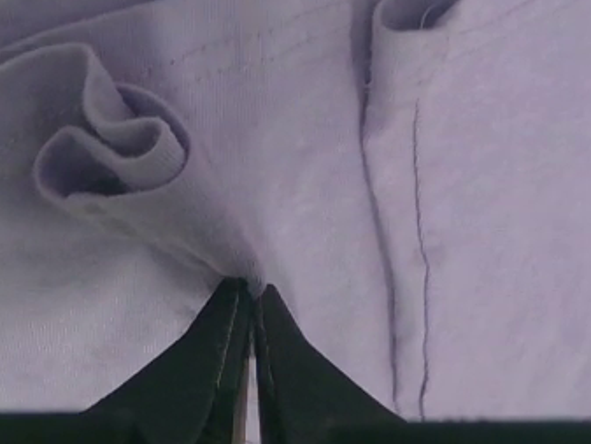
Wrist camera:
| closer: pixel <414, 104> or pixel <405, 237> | Pixel <414, 104> |
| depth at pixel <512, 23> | 0.160 metres |
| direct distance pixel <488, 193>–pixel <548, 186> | 0.022 metres |
